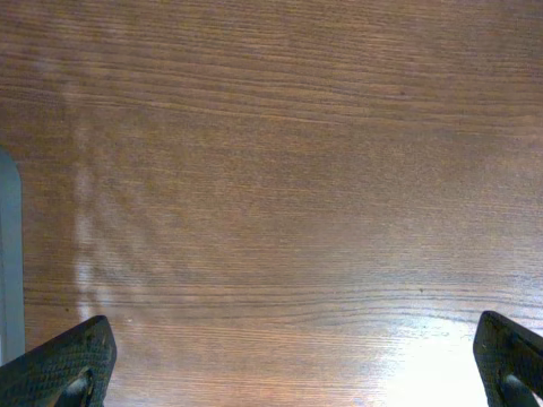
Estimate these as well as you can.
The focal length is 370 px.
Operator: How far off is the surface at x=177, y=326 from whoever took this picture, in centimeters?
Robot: 31.8 cm
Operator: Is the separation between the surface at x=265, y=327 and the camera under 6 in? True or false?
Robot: false
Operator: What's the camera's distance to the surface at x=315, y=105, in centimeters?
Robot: 27.5 cm
